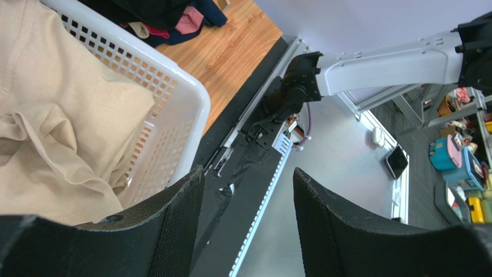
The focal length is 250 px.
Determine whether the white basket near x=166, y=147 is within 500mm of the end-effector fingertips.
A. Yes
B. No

A.

